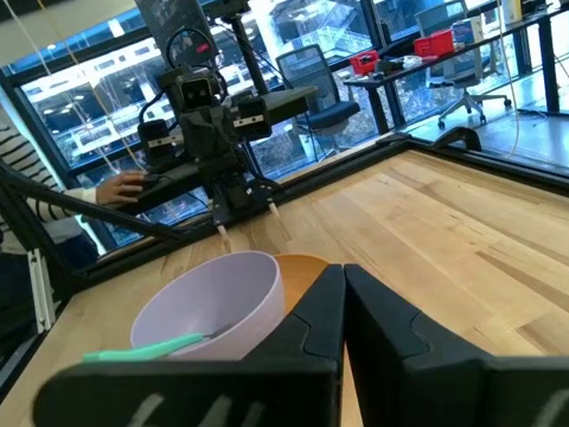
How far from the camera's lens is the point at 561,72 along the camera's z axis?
12.352 ft

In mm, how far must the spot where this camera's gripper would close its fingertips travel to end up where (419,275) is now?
345

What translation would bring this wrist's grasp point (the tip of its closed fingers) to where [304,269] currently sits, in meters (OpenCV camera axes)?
(0.009, 0.054, 0.390)

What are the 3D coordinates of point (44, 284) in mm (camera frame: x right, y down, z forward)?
(-425, 125, 704)

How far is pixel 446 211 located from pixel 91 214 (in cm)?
65.3

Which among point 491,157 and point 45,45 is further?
point 45,45

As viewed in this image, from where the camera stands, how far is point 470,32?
2623 millimetres

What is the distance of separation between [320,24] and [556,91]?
2160 millimetres

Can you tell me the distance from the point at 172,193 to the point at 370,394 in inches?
44.36

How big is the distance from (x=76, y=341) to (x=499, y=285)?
22.92 inches

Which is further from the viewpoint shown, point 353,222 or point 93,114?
point 93,114

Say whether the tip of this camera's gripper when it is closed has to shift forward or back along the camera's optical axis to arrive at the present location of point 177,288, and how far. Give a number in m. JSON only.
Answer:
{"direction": "forward", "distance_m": 0.317}

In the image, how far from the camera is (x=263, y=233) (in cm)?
70.0

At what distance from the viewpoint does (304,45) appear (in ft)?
11.476

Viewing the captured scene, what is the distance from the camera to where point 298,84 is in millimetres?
3503

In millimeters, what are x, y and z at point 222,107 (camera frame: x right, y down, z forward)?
(-91, -157, 578)

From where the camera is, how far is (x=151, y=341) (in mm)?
371

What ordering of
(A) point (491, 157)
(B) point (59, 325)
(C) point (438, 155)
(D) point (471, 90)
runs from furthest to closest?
1. (D) point (471, 90)
2. (C) point (438, 155)
3. (B) point (59, 325)
4. (A) point (491, 157)

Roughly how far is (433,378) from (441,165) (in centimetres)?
69.5

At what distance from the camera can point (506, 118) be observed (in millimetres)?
3541

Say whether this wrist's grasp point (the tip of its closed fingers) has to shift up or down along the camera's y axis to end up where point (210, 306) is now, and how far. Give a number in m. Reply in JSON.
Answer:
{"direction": "down", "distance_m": 0.085}

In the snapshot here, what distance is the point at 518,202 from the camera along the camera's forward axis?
47.8 centimetres

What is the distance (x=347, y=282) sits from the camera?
92mm

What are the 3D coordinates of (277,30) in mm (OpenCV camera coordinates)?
(-54, -1645, 3460)

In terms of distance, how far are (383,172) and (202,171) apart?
352 mm

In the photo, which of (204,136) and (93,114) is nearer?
(204,136)

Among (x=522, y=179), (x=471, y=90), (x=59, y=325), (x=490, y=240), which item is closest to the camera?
(x=490, y=240)
